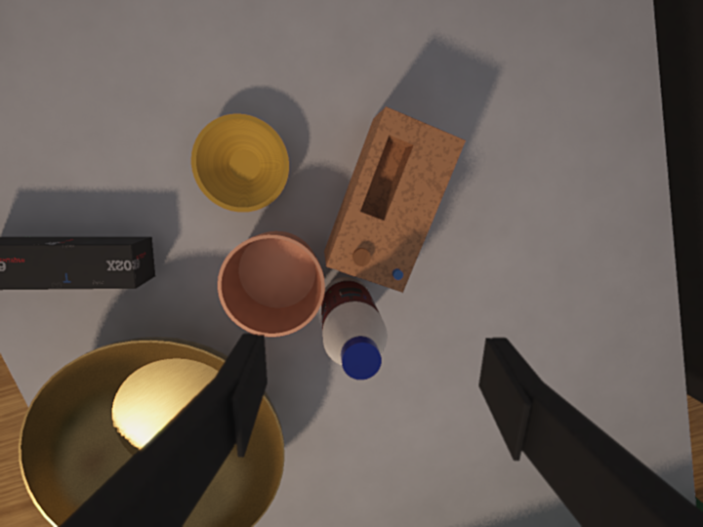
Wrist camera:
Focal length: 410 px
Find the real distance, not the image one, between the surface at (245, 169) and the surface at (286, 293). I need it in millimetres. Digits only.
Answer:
134
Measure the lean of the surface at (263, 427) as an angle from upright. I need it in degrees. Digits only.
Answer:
44
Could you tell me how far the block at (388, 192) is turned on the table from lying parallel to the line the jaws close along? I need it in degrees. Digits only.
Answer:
70
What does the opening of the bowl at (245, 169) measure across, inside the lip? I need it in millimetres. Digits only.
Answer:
80
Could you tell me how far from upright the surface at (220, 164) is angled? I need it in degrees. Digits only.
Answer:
46
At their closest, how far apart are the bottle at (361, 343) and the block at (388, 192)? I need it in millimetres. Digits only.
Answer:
17
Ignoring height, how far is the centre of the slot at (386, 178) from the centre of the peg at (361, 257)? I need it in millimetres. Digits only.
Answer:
71
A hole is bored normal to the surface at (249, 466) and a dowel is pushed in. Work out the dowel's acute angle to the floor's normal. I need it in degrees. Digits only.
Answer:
45
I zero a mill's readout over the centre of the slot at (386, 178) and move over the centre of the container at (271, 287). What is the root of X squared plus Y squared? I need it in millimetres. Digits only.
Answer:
140
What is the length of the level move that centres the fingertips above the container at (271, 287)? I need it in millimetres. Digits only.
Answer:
68
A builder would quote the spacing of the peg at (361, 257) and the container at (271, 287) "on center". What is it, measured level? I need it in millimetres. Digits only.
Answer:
85
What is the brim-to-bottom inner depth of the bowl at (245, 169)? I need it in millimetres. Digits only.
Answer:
25
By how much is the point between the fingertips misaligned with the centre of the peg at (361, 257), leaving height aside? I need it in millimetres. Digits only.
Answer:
19
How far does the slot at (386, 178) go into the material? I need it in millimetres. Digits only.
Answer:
31
